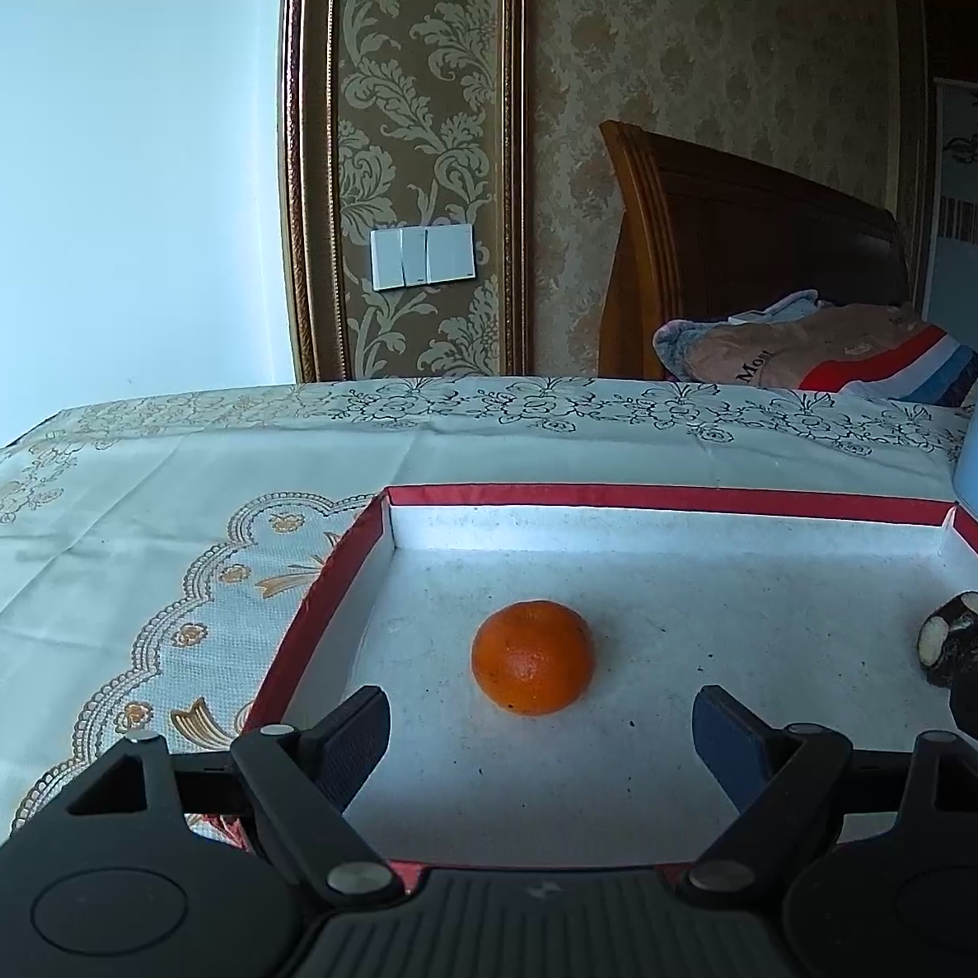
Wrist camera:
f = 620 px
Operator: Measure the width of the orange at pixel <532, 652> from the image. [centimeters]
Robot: 4.2 cm
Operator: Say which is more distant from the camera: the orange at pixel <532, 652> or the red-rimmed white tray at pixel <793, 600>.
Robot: the red-rimmed white tray
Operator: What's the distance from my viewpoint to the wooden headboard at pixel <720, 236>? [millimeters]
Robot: 1198 mm
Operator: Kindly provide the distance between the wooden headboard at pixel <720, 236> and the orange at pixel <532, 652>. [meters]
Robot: 1.291 m
